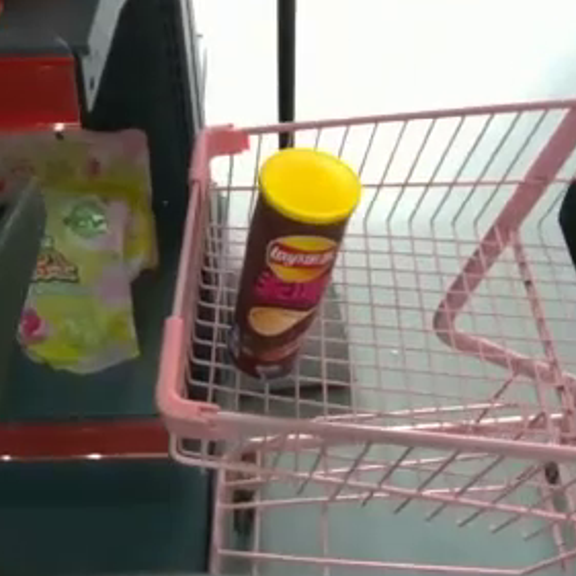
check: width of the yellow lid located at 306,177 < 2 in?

nope

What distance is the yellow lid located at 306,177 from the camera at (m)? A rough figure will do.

Approximately 0.46 m.

